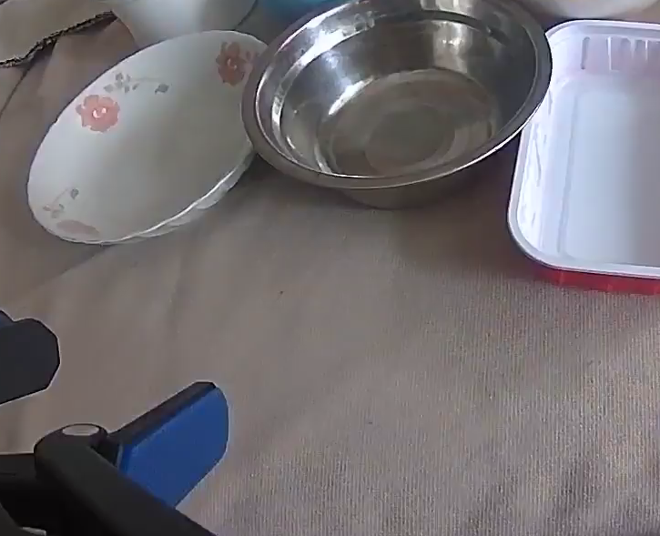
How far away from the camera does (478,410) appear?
0.30 metres

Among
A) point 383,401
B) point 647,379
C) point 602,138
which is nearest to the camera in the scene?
point 647,379

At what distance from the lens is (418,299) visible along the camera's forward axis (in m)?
0.34

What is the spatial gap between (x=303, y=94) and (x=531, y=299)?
0.19m

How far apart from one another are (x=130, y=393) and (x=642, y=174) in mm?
305

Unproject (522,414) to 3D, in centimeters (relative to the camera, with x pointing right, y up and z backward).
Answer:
(8.6, -6.7, -29.3)

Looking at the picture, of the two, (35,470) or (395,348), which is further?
(395,348)

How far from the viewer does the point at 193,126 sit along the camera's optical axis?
45.8 cm

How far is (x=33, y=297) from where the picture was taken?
422mm

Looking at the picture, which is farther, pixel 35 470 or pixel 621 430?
pixel 621 430

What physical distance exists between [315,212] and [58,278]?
0.18m

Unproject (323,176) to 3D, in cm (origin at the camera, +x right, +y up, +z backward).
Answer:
(-0.4, 4.5, -33.5)

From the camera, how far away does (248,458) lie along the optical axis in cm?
32.4

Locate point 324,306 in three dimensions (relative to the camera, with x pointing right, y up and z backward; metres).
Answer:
(-0.003, -0.020, -0.354)

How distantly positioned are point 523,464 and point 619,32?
253 millimetres

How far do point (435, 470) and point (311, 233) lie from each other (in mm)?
152

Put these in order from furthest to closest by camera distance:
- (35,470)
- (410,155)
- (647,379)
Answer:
(410,155), (647,379), (35,470)

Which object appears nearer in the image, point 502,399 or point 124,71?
point 502,399

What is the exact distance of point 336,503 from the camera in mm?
300

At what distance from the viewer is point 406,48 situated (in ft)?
1.35

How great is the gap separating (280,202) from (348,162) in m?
0.05

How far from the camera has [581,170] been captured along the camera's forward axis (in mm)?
350

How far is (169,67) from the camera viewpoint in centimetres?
48.1
